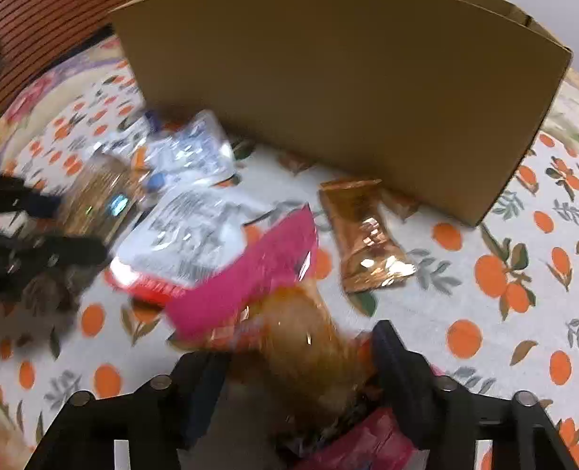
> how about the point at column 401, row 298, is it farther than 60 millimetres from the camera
yep
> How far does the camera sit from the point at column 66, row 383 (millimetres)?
118
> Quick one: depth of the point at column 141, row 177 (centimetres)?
18.8
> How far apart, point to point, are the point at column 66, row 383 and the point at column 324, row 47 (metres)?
0.231
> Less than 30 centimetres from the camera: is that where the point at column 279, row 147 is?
yep
